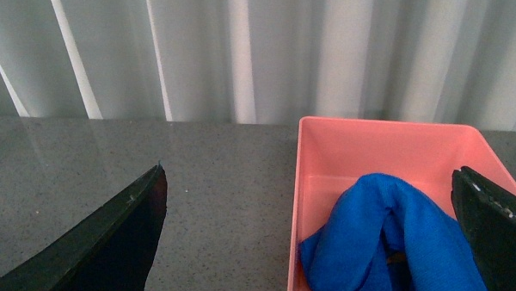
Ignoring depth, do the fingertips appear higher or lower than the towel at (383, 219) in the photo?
higher
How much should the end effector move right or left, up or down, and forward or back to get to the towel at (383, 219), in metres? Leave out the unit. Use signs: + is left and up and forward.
-0.111, -0.235, 0.186
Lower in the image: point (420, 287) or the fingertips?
point (420, 287)
